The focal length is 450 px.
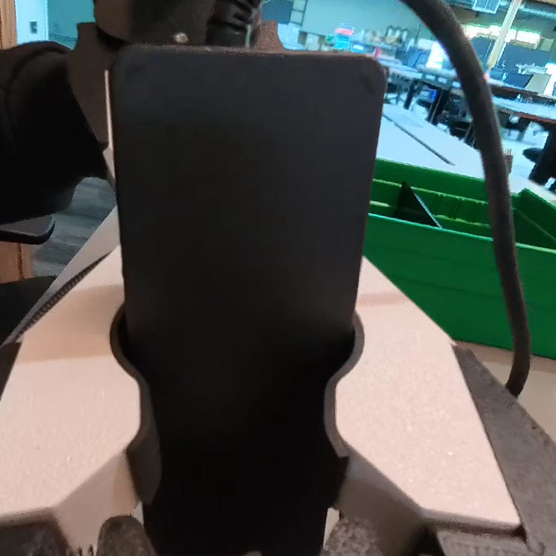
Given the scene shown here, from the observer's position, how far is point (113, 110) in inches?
2.85

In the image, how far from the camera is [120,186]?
77 mm

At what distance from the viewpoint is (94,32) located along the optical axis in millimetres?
188

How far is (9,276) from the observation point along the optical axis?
935 millimetres

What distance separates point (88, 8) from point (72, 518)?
18.870 ft

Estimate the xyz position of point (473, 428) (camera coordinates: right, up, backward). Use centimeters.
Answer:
(3.1, -2.5, -7.6)

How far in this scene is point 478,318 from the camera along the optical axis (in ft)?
1.323

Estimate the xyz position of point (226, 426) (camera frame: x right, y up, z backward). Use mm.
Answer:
(-12, -32, -96)

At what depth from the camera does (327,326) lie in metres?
0.092

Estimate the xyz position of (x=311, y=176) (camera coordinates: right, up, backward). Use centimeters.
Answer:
(0.5, 1.8, -8.0)

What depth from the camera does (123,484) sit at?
0.068 meters

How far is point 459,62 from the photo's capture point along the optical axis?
0.299ft

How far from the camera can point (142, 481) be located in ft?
0.241
